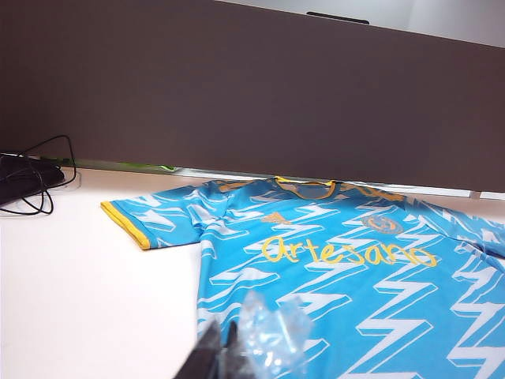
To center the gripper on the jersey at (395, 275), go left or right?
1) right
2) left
1)
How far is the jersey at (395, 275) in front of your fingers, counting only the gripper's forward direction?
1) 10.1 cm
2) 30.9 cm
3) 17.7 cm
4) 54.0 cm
2)
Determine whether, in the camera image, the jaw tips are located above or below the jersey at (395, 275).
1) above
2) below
2)
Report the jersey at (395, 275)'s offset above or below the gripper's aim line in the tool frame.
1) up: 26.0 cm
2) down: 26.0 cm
2)
